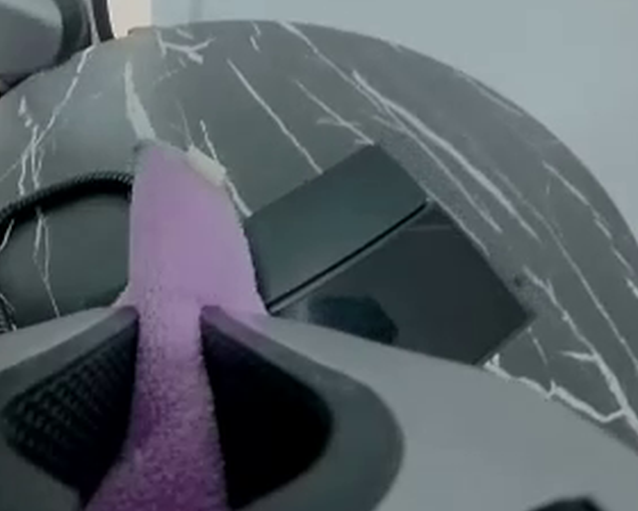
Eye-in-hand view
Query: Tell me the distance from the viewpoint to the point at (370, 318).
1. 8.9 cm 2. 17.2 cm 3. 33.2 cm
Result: 2. 17.2 cm
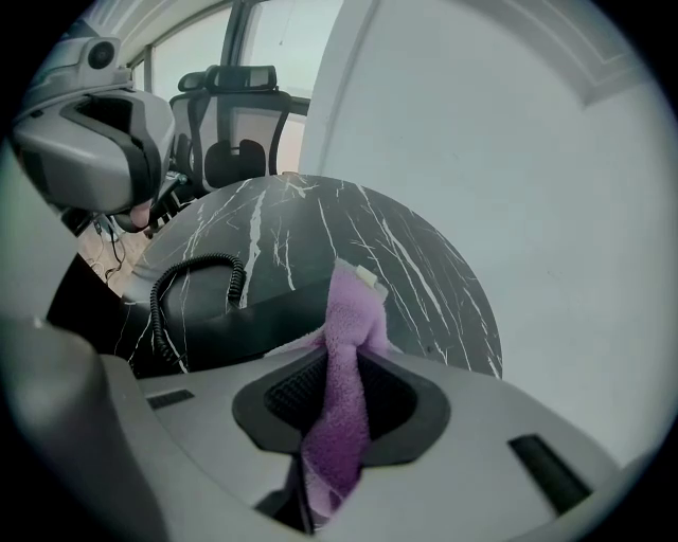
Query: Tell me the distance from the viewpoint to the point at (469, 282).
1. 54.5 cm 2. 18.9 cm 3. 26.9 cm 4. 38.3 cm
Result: 4. 38.3 cm
